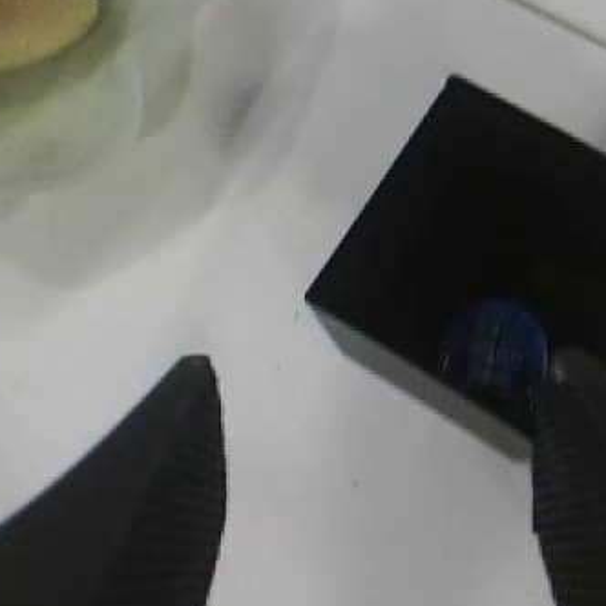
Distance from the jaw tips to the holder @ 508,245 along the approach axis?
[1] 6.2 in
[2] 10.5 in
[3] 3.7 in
[3] 3.7 in
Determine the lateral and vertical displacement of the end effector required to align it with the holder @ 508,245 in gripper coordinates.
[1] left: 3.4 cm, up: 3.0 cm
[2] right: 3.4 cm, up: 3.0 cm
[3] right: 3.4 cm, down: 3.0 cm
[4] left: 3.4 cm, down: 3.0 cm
[3] right: 3.4 cm, down: 3.0 cm
